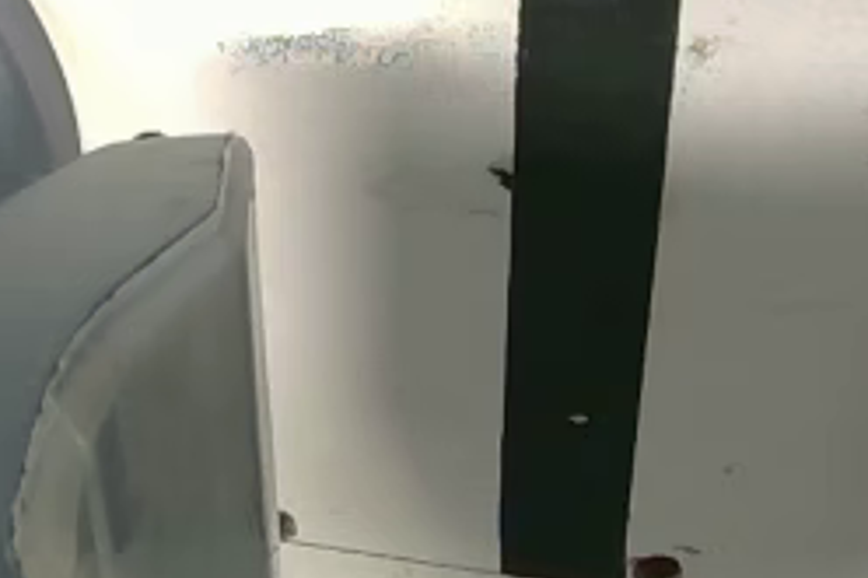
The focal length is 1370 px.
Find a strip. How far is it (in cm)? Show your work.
Position in the image: (603, 64)
Opposite edges: (515, 63), (672, 77)
Span in the image = √((672 − 515)² + (77 − 63)²) = 158 px
True span ≈ 2.0 cm
Depth = focal length × true span / span in the image = 1370 × 2.0 / 158 = 17.3 cm
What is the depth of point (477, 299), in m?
0.20
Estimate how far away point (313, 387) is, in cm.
21.9
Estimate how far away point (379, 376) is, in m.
0.21
